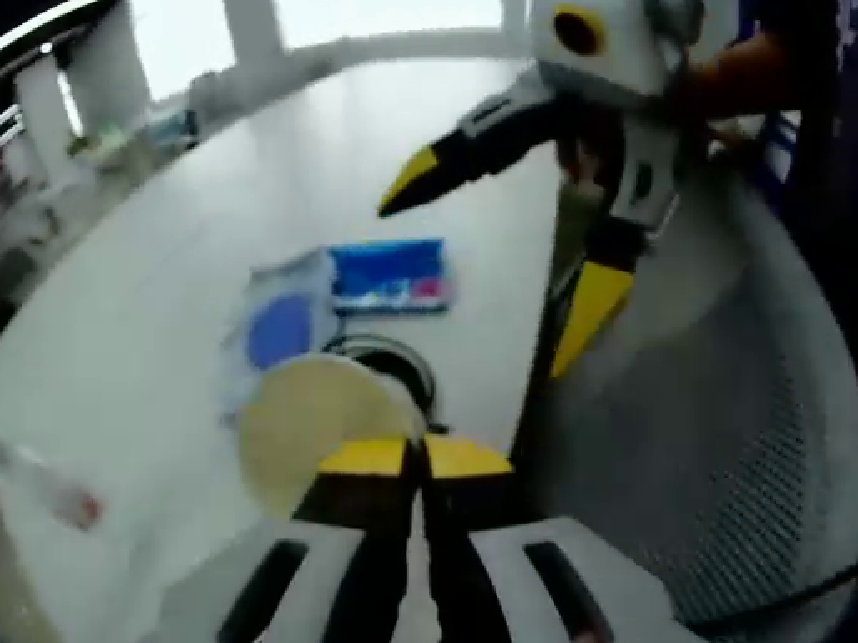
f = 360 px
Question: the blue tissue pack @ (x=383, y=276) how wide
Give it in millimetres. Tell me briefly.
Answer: For the blue tissue pack @ (x=383, y=276), the width is 75 mm.

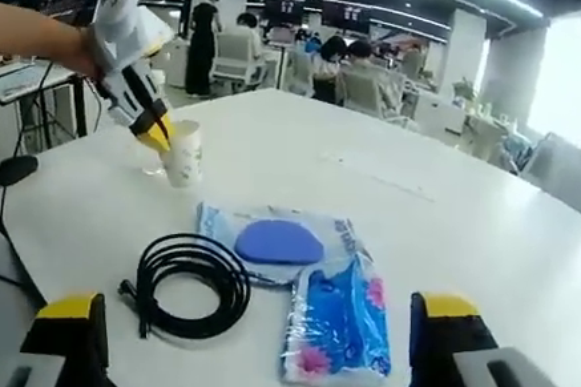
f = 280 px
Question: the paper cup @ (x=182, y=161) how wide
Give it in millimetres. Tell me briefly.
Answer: For the paper cup @ (x=182, y=161), the width is 54 mm.

